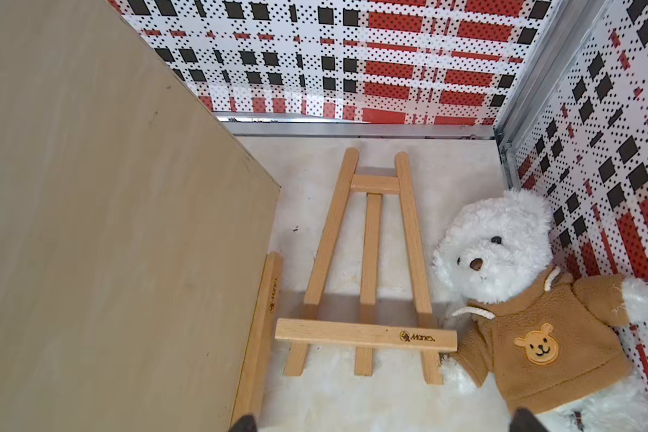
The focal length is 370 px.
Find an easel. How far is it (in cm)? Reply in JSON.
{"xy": [303, 330], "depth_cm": 38.0}
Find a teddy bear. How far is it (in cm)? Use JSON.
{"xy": [542, 339], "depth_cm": 36.1}
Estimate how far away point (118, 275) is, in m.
0.244
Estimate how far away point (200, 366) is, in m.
0.309
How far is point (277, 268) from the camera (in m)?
0.405
